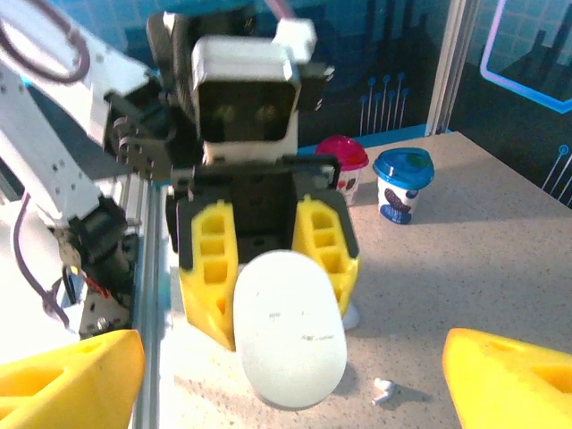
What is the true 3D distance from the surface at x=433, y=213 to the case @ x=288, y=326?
Around 573 mm, point to point.

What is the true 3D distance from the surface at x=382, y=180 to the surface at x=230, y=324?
Around 492 mm, point to point.

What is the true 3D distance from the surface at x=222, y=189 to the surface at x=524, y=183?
Around 714 mm, point to point.

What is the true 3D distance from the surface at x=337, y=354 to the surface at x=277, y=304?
Around 28 mm, point to point.

